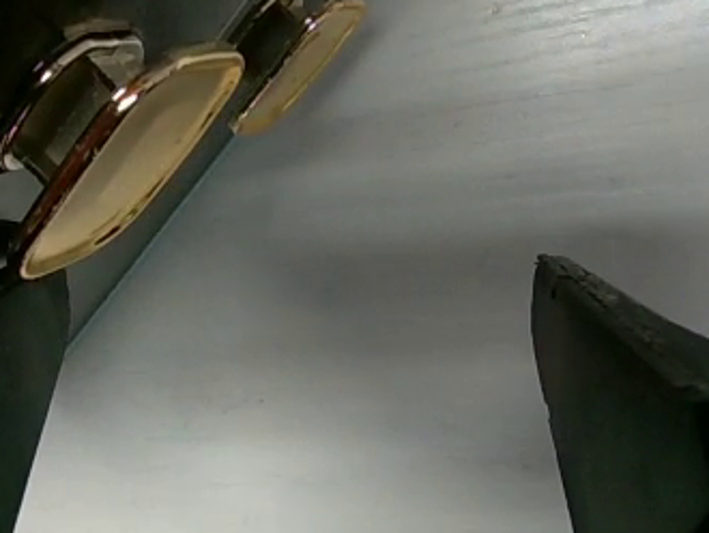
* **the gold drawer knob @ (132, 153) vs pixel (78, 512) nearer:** gold drawer knob @ (132, 153)
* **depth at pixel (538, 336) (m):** 0.149
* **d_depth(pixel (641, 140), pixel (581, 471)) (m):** 0.079
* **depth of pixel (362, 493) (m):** 0.258
